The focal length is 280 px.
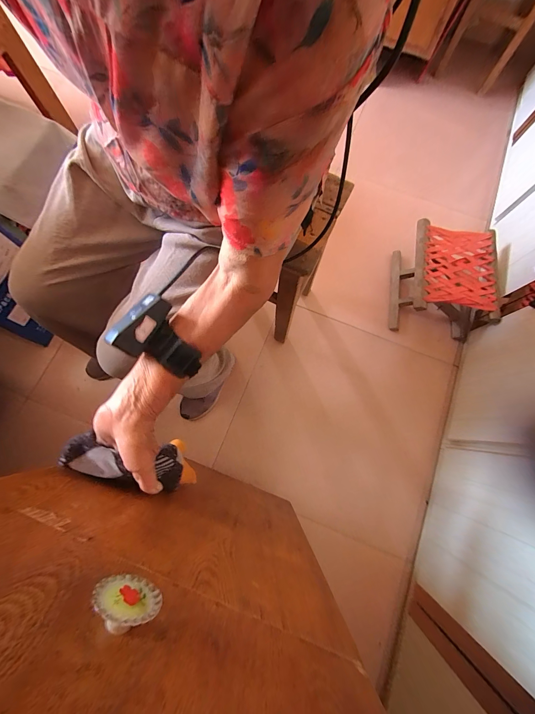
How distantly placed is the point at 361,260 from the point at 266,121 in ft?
3.031

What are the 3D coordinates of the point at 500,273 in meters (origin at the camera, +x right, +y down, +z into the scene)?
(0.686, -0.247, 0.813)

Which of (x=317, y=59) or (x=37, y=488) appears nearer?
(x=317, y=59)

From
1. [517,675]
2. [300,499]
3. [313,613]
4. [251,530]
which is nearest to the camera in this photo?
[313,613]

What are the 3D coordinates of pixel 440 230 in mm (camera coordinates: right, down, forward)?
(502, -366, 799)

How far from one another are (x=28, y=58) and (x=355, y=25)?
49.27 inches

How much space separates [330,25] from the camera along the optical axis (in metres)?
0.125

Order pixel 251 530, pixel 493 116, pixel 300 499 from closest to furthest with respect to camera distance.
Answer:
pixel 251 530
pixel 300 499
pixel 493 116

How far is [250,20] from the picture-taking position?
12.7cm

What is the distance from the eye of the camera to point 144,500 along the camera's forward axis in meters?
0.338

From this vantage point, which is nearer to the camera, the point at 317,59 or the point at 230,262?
the point at 317,59

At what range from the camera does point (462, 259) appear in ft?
2.577

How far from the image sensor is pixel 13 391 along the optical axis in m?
0.821

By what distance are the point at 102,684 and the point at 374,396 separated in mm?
845

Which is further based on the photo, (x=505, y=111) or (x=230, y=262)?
(x=505, y=111)

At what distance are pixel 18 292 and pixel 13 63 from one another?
0.889m

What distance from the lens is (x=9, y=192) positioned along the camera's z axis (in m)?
0.705

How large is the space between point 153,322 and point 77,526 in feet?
0.621

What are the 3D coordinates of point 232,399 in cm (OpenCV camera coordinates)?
(-10.9, 13.2, 85.7)

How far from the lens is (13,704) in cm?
10.5

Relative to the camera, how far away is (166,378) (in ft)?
0.989

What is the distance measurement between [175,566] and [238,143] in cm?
32.0

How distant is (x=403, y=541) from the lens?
75.6 centimetres
